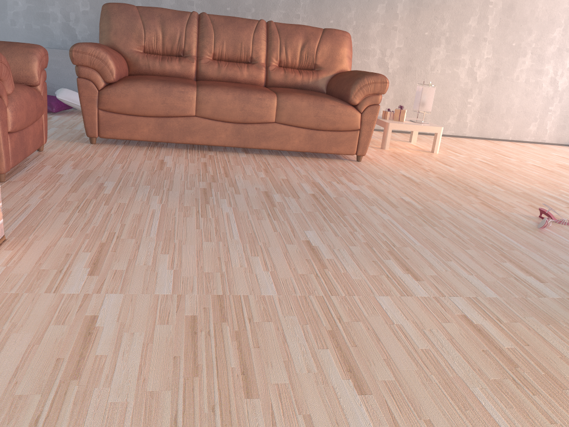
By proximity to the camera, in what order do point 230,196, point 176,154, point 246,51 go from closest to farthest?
1. point 230,196
2. point 176,154
3. point 246,51

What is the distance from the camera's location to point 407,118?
479 cm

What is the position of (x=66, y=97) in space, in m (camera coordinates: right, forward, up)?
(-1.91, 4.32, 1.02)

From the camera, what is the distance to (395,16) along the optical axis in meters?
5.13

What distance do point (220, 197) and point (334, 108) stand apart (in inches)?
55.8

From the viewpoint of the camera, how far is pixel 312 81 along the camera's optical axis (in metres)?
4.05

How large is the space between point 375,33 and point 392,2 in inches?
13.6

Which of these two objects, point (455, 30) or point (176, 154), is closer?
point (176, 154)

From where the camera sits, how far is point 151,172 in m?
2.84

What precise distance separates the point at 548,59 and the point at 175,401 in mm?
5954

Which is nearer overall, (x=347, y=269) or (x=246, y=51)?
(x=347, y=269)

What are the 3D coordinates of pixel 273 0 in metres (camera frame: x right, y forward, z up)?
(-0.11, 4.87, 2.10)

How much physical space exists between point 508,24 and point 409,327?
5.02m

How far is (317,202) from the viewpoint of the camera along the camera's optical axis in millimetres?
2614

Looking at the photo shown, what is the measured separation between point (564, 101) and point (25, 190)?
583 cm

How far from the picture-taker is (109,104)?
3263mm

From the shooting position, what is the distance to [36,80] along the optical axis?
2771 millimetres

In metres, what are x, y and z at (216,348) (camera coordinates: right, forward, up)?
(-0.17, 1.27, -0.35)

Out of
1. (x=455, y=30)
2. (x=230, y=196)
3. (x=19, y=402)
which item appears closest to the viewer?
(x=19, y=402)

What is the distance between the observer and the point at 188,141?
3.45m

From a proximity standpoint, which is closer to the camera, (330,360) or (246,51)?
(330,360)

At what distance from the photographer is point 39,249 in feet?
5.61

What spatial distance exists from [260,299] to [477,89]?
4.89m
